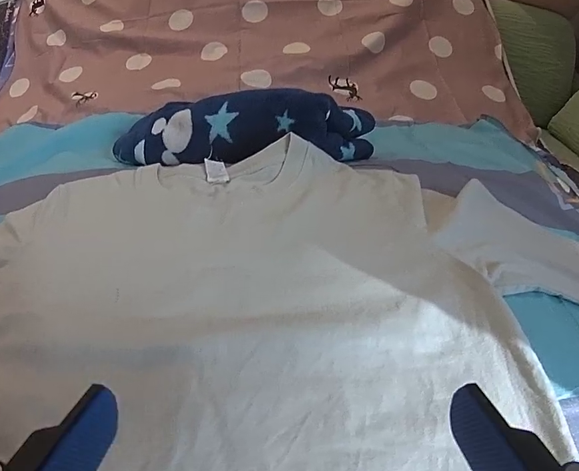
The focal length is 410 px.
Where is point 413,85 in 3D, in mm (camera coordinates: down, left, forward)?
(-365, -299, 914)

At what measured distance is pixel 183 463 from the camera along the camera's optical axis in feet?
0.60

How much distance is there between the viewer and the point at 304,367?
0.772 ft

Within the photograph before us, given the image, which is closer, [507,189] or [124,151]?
[507,189]

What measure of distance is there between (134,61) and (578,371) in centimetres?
107.8

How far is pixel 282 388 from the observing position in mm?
224

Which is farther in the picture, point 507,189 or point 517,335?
point 507,189

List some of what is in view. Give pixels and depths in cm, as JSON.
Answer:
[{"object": "navy star blanket", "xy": [255, 124], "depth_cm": 48.5}, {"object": "cream long-sleeved shirt", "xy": [228, 327], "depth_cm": 26.1}, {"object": "pink dotted cover", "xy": [255, 28], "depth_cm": 98.2}]

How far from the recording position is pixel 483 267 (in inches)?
12.45

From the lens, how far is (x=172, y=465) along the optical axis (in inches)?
7.12

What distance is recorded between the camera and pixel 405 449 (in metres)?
0.19

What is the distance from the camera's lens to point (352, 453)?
7.51 inches

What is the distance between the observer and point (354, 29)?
3.147 ft

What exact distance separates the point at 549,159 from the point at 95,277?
2.573 feet

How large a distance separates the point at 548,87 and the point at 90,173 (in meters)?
1.26

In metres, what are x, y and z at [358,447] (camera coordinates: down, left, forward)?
(0.111, -0.037, 0.194)

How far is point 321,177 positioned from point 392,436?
0.968 feet

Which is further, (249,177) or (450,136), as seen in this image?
(450,136)
